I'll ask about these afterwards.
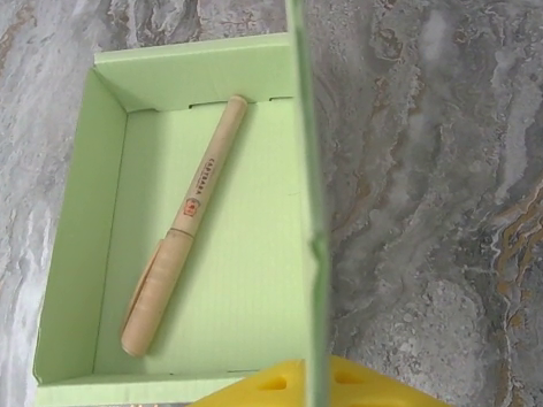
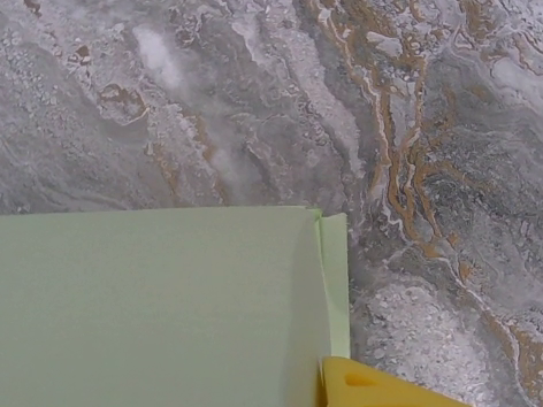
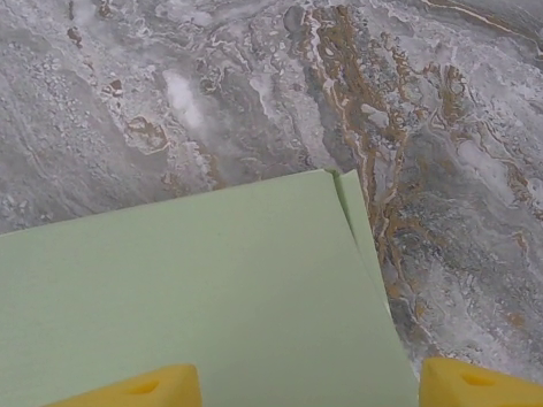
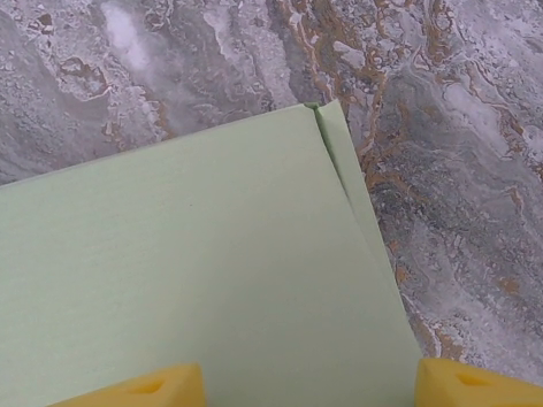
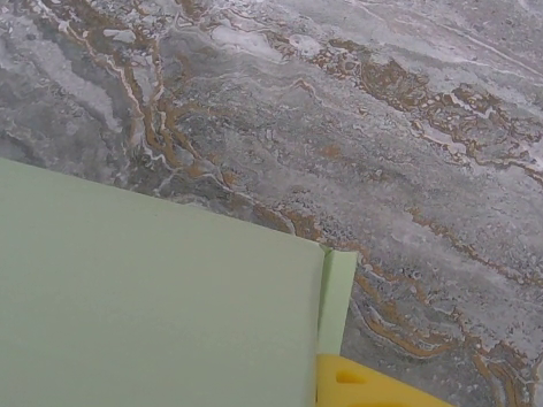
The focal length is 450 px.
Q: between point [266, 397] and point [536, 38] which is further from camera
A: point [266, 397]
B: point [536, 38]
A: B
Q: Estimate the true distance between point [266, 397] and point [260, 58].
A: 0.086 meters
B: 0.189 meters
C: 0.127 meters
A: B
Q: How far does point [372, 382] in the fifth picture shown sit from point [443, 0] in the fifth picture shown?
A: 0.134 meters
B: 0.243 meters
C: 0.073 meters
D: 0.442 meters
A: B
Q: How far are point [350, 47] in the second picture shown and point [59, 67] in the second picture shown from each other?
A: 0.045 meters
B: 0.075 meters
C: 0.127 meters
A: C
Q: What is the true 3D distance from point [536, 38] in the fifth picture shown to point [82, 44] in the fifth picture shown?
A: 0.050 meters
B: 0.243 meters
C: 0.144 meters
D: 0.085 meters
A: B
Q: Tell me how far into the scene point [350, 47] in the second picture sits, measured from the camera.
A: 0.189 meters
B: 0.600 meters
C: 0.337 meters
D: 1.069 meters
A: A
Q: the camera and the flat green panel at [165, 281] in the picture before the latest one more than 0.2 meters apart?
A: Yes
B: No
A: B
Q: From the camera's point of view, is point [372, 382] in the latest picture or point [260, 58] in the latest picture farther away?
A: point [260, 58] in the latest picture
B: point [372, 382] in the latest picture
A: A
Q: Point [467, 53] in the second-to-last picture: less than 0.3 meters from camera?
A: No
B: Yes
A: B
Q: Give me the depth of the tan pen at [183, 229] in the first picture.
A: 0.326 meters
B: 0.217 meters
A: B
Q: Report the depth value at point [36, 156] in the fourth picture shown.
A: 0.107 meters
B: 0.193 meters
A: B
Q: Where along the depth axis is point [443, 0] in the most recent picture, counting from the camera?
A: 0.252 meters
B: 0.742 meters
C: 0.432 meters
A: A
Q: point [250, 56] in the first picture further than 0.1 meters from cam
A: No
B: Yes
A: B
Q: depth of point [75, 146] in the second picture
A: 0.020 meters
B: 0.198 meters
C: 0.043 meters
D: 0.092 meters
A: B
